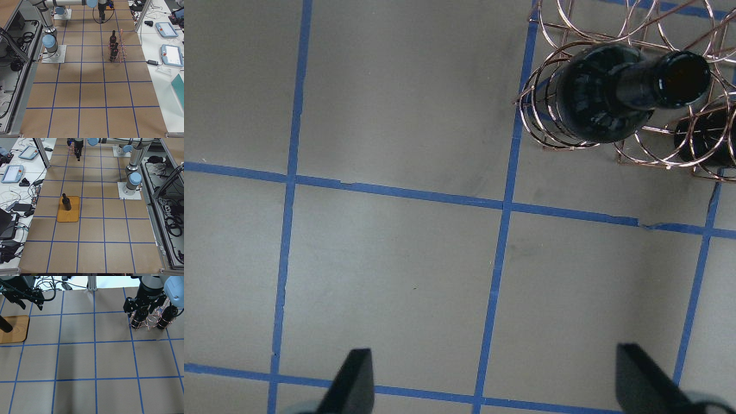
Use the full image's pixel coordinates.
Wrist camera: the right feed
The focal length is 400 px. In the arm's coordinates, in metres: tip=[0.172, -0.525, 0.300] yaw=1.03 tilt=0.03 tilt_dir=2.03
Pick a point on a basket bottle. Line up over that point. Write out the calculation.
Basket bottle: pixel (615, 90)
Going straight down, the gripper lands at: (468, 241)
Offset right in the image ≈ 0.088 m
Offset up in the image ≈ 0.126 m
Image right, in the arm's axes = (cos(yaw), sin(yaw)) = (cos(1.03), sin(1.03)) = (0.515, 0.857)
Image up, in the arm's axes = (-sin(yaw), cos(yaw)) = (-0.857, 0.515)
Move = offset right · image right + offset up · image up = 0.088 · (0.515, 0.857) + 0.126 · (-0.857, 0.515) = (-0.063, 0.140) m
New position = tip + move = (0.172, -0.525) + (-0.063, 0.140) = (0.109, -0.385) m
Distance to move = √((-0.063)² + 0.140²) = 0.154 m
Lined up before moving (within 0.02 m)? 0.154 ≥ 0.02, so no
